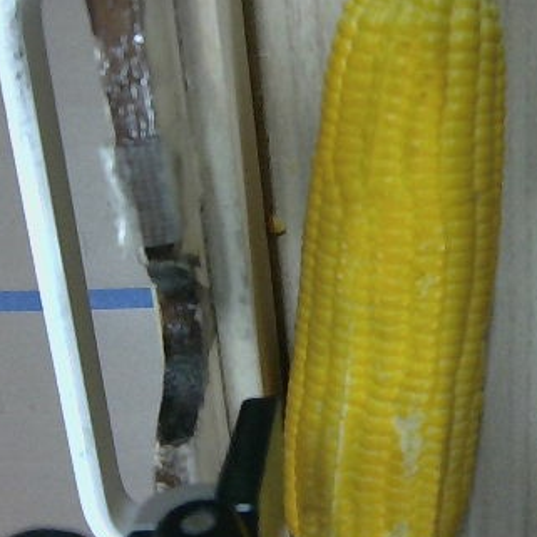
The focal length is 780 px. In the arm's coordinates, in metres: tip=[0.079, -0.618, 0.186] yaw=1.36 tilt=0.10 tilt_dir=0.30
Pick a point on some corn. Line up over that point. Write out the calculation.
Corn: at (383, 415)
Spot straight below the gripper: (399, 377)
Gap right in the picture ≈ -0.004 m
Gap up in the picture ≈ -0.011 m
Picture right, in the arm's axes = (cos(yaw), sin(yaw)) = (cos(1.36), sin(1.36)) = (0.209, 0.978)
Picture up, in the arm's axes = (-sin(yaw), cos(yaw)) = (-0.978, 0.209)
Move = gap right × picture right + gap up × picture up = -0.004 × (0.209, 0.978) + (-0.011) × (-0.978, 0.209) = (0.010, -0.006) m
Goal = tip + move = (0.079, -0.618) + (0.010, -0.006) = (0.089, -0.624) m
Distance to move = √(0.010² + (-0.006)²) = 0.012 m
Lined up before the move (within 0.02 m)? 0.012 < 0.02, so yes
